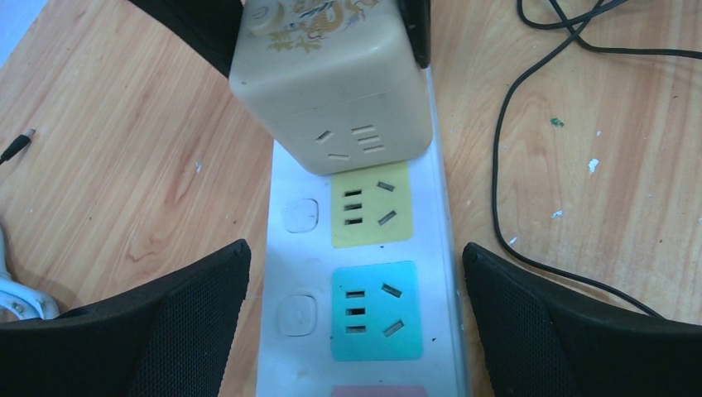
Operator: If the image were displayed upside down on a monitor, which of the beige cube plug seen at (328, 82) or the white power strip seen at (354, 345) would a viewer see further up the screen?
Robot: The white power strip.
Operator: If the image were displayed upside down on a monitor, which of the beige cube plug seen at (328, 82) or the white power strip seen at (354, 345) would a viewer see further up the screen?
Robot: The white power strip.
